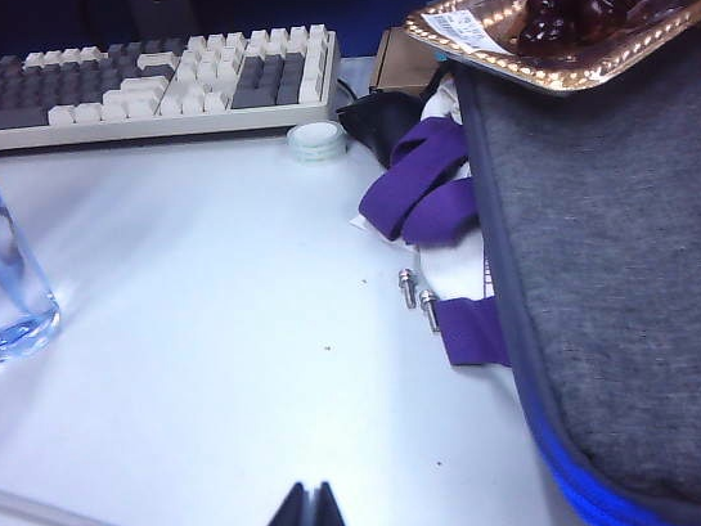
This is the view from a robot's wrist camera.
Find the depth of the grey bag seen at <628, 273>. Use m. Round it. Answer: 0.22 m
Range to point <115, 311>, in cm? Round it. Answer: 35 cm
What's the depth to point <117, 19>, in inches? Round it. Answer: 27 in
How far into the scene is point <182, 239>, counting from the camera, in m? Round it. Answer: 0.40 m
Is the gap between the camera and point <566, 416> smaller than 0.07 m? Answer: Nope
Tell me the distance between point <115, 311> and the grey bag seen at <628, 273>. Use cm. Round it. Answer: 27 cm
